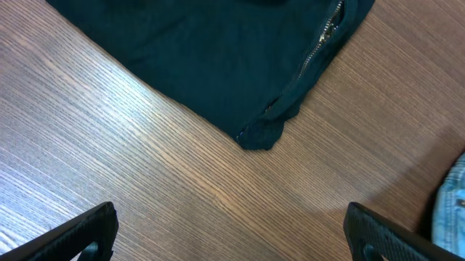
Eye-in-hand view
Fingertips: closer than 0.06 m to the black garment at 220,51? No.
The gripper needs to line up with the denim at 449,207; what side-to-side move does that take? No need to be exact. Right 0.23 m.
how far ahead of the gripper tips is the denim at 449,207 along its axis
No need to be exact. 0.11 m.
